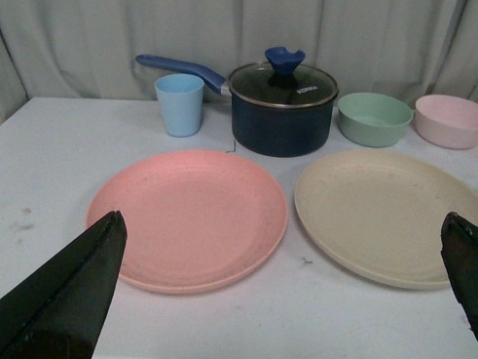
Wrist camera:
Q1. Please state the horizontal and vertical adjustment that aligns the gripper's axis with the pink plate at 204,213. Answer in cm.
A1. Left 5.1 centimetres, down 24.8 centimetres.

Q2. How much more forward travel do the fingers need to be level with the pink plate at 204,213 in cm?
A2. 28.1 centimetres.

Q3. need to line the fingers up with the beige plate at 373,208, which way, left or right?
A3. Right.

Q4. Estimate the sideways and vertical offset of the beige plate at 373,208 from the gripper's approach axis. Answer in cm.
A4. Right 15.7 centimetres, down 25.1 centimetres.

